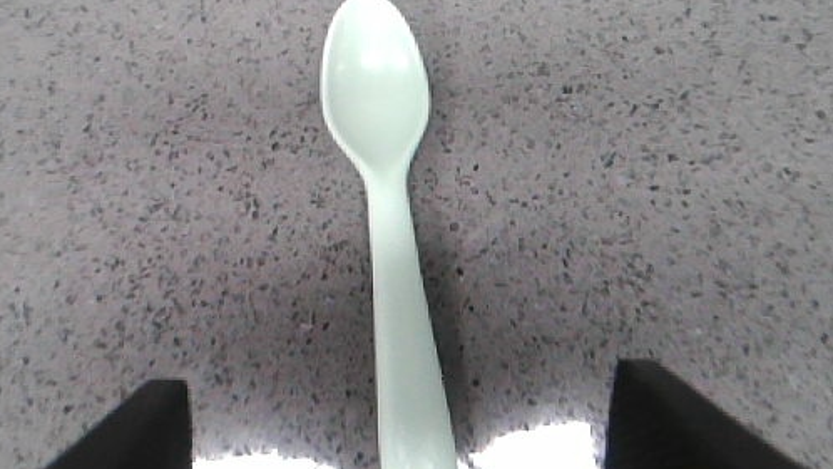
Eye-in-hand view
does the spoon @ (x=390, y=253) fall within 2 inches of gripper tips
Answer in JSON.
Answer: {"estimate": false}
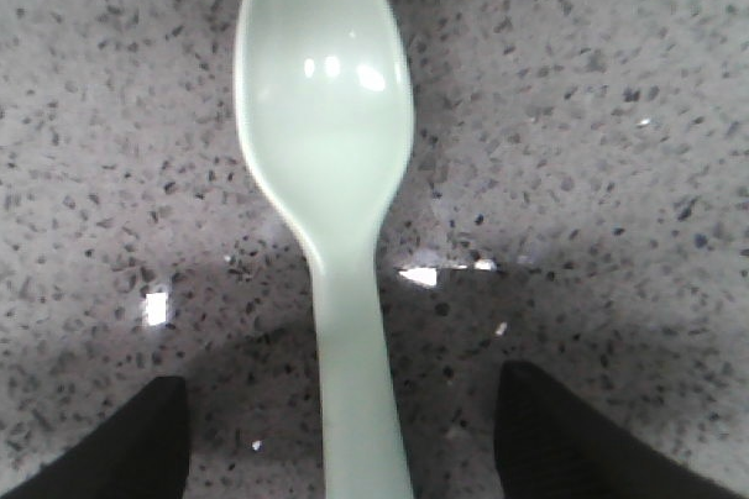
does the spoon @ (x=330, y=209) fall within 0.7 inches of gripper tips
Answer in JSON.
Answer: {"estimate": false}
